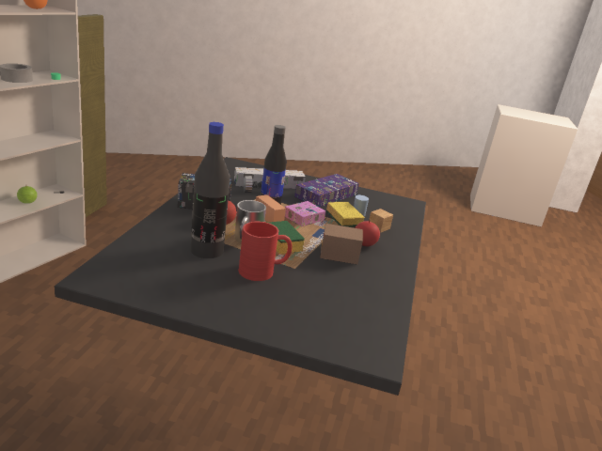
What distance separates the mug at (261, 250) from the camera? Use metres. Digits only. -> 1.1
From the camera's viewpoint, is the spot at (70, 20) closer in than the spot at (279, 169)? (Y/N) -> N
Which is closer to the camera if you compare the spot at (348, 241) and the box at (326, 190)? -> spot at (348, 241)
Report the depth value at the spot at (184, 209). Use metres. Digits only. -> 1.4
What's the camera's distance to the block at (381, 219)? Use metres. Digits only. -> 1.5
quick check: the spot at (284, 160) or the spot at (3, 359) closer to cam? -> spot at (284, 160)
What's the as-the-crow-flies distance from the mug at (261, 250) to the spot at (284, 160)? Use metres. Digits only. -> 0.4
How far is the box at (326, 190) away from the block at (381, 219)? Use metres. Digits only. -> 0.2
